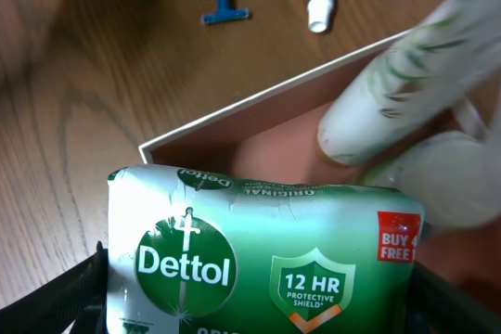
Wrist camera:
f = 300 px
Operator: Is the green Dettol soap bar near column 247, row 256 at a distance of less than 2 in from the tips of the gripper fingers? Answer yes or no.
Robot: Yes.
